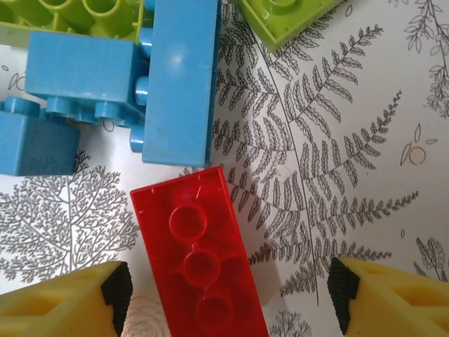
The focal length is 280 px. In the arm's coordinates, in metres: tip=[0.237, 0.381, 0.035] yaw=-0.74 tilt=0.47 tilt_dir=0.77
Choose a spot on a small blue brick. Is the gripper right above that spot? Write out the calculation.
Small blue brick: pixel (38, 144)
Spot straight below the gripper: (229, 271)
Offset right in the image ≈ -0.062 m
Offset up in the image ≈ 0.044 m
Image right, in the arm's axes = (cos(yaw), sin(yaw)) = (cos(-0.74), sin(-0.74)) = (0.738, -0.674)
Image up, in the arm's axes = (-sin(yaw), cos(yaw)) = (0.674, 0.738)
Move = offset right · image right + offset up · image up = -0.062 · (0.738, -0.674) + 0.044 · (0.674, 0.738) = (-0.016, 0.074) m
Goal = tip + move = (0.237, 0.381) + (-0.016, 0.074) = (0.221, 0.455) m
Length of the move = √((-0.016)² + 0.074²) = 0.076 m
Lined up (within 0.02 m)? 0.076 ≥ 0.02, so no
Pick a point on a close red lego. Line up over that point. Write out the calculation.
Close red lego: pixel (189, 227)
Spot straight below the gripper: (229, 271)
Offset right in the image ≈ -0.013 m
Offset up in the image ≈ 0.016 m
Image right, in the arm's axes = (cos(yaw), sin(yaw)) = (cos(-0.74), sin(-0.74)) = (0.738, -0.674)
Image up, in the arm's axes = (-sin(yaw), cos(yaw)) = (0.674, 0.738)
Move = offset right · image right + offset up · image up = -0.013 · (0.738, -0.674) + 0.016 · (0.674, 0.738) = (0.001, 0.021) m
Goal = tip + move = (0.237, 0.381) + (0.001, 0.021) = (0.238, 0.402) m
Length of the move = √(0.001² + 0.021²) = 0.021 m
Lined up before moving (within 0.02 m)? 0.021 ≥ 0.02, so no
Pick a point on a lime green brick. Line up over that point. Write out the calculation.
Lime green brick: pixel (276, 20)
Spot straight below the gripper: (229, 271)
Offset right in the image ≈ 0.020 m
Offset up in the image ≈ 0.094 m
Image right, in the arm's axes = (cos(yaw), sin(yaw)) = (cos(-0.74), sin(-0.74)) = (0.738, -0.674)
Image up, in the arm's axes = (-sin(yaw), cos(yaw)) = (0.674, 0.738)
Move = offset right · image right + offset up · image up = 0.020 · (0.738, -0.674) + 0.094 · (0.674, 0.738) = (0.078, 0.056) m
Goal = tip + move = (0.237, 0.381) + (0.078, 0.056) = (0.315, 0.437) m
Length of the move = √(0.078² + 0.056²) = 0.096 m
Lined up before moving (within 0.02 m)? 0.096 ≥ 0.02, so no
